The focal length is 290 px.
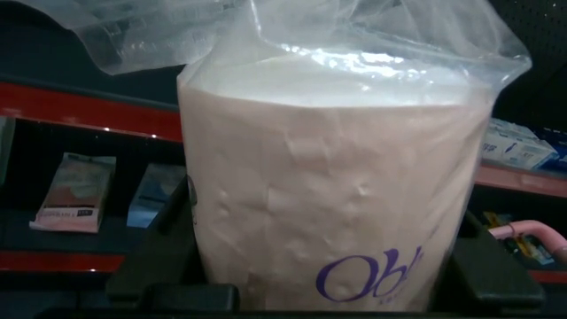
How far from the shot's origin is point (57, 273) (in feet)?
1.85

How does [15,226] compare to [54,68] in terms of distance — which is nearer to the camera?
[54,68]

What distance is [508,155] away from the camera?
0.51 m

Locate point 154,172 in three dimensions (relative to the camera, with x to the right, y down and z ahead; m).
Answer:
(-0.312, 0.032, 0.697)

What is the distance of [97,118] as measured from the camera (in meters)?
0.33

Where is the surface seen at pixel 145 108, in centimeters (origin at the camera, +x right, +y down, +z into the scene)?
(-16.3, -5.9, 33.9)

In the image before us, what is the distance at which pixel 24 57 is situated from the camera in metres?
0.34

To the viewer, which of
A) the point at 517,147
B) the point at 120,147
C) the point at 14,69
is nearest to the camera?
the point at 14,69

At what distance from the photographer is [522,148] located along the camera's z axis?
1.667 feet

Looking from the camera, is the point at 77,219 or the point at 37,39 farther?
the point at 77,219

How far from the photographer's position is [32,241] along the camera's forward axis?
22.37 inches

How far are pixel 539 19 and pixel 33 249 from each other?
46.31 inches

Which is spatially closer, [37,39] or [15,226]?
[37,39]

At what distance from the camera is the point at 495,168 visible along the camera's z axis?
52.7cm

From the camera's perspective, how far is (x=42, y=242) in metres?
0.57

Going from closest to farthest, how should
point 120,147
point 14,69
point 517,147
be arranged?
1. point 14,69
2. point 517,147
3. point 120,147

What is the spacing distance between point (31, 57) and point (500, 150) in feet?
2.31

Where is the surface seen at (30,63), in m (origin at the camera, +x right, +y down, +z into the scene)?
(-0.294, -0.111, 0.333)

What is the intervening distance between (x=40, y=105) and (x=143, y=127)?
4.19 inches

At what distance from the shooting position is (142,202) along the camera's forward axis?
2.076 ft

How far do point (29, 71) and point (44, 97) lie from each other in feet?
0.13

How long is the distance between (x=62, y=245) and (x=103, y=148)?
239mm

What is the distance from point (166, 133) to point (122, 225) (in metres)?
0.38
